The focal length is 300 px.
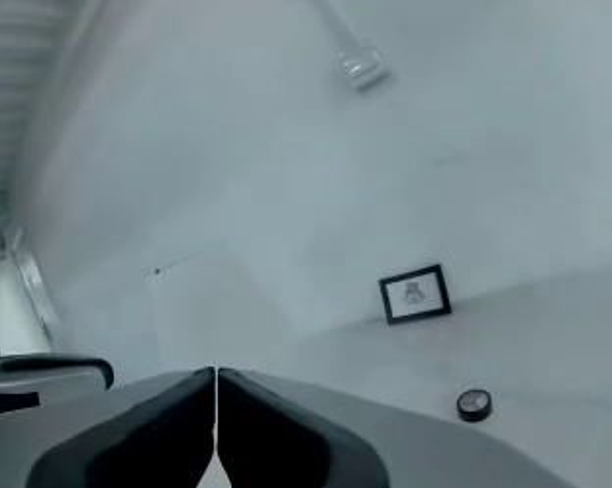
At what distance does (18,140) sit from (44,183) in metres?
0.68

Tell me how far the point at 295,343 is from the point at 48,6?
6.431 feet

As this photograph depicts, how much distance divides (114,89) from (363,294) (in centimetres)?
124.0

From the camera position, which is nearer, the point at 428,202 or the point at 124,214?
the point at 428,202

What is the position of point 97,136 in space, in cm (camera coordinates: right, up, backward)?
(-96.4, 52.2, -110.3)

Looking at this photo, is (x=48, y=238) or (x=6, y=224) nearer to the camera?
(x=48, y=238)

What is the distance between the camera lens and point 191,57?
789 millimetres

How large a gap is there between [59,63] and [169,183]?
116.7 cm

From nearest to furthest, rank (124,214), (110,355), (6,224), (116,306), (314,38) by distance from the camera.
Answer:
(314,38) < (124,214) < (116,306) < (110,355) < (6,224)

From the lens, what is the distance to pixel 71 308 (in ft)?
6.07

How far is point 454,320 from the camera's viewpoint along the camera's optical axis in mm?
644

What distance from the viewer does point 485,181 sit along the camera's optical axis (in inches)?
24.22

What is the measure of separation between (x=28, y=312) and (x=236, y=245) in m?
3.82

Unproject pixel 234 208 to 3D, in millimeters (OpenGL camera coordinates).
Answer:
(-219, 111, -896)

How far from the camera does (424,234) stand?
27.55 inches

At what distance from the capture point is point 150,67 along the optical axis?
86.3 centimetres

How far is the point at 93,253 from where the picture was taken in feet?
4.61

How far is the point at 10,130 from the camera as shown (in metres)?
1.44

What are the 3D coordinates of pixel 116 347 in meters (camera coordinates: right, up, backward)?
(-1.201, -0.719, -1.616)

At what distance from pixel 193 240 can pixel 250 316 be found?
27.84 inches

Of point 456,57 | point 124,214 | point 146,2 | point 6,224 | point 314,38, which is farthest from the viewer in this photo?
point 6,224

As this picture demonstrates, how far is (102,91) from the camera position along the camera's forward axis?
1.00 metres

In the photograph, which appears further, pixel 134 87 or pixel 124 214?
pixel 124 214
